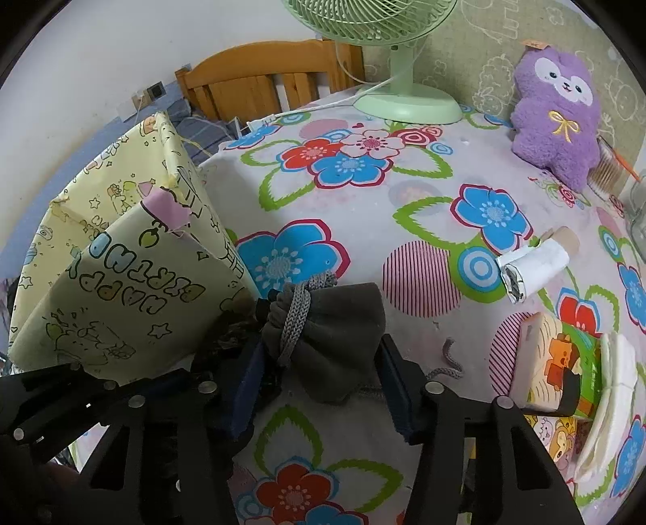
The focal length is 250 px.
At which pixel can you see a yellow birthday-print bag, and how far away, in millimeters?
[120, 282], 76 millimeters

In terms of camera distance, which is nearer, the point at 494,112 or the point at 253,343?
the point at 253,343

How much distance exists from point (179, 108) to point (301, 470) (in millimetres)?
1289

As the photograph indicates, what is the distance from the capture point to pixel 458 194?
183 mm

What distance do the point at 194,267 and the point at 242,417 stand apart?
0.063 m

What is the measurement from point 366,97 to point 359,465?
1.318 feet

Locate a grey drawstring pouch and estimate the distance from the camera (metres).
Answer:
(334, 330), 0.101 metres

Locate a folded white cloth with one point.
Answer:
[606,408]

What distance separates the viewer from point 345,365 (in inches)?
4.00

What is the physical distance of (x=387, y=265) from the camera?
15.5 centimetres

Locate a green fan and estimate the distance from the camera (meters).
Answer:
(403, 101), 0.265 meters

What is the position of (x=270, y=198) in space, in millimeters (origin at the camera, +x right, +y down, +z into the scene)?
(-44, -69, 209)

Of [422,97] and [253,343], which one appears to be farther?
[422,97]

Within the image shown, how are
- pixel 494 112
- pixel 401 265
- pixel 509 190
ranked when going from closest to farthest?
pixel 401 265 < pixel 509 190 < pixel 494 112

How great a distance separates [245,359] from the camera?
8.9 centimetres

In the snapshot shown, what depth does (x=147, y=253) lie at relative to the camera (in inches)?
3.05

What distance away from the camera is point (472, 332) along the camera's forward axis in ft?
0.401

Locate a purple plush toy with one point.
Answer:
[553, 121]

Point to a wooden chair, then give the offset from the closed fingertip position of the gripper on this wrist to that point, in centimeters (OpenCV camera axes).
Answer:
[258,84], offset (-18.8, -60.7, 42.9)

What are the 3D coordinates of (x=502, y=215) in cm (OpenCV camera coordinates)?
(15.3, -5.2, 16.5)

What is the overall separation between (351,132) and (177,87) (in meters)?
1.170

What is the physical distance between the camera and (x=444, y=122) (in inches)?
10.24

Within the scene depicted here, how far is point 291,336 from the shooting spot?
10.1cm
